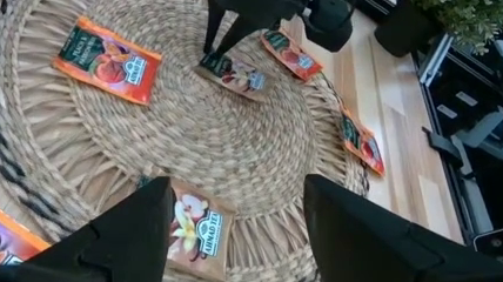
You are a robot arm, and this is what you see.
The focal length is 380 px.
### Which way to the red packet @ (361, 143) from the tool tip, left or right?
right

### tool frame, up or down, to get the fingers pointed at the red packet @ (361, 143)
down

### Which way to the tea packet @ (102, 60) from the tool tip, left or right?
left

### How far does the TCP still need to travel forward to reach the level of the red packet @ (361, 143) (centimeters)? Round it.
29 cm

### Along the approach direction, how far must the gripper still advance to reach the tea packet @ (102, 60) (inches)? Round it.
8 in

